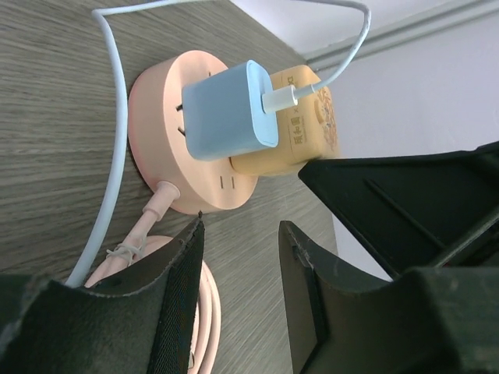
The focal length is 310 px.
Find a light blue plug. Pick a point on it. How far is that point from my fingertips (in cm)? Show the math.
Where the fingertips would meet: at (243, 226), depth: about 14.9 cm
Light blue plug: at (228, 124), depth: about 14.9 cm
Forward = object depth - fingertip depth = 14.9 - 14.9 = 0.0 cm
Right of the fingertips: about -0.7 cm
Down from the fingertips: about -4.9 cm
Total distance = sqrt(forward^2 + right^2 + down^2) = sqrt(0.0^2 + (-0.7)^2 + (-4.9)^2) = 4.9 cm
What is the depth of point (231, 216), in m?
0.240
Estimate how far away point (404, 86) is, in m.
0.472
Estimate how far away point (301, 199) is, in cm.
38.1
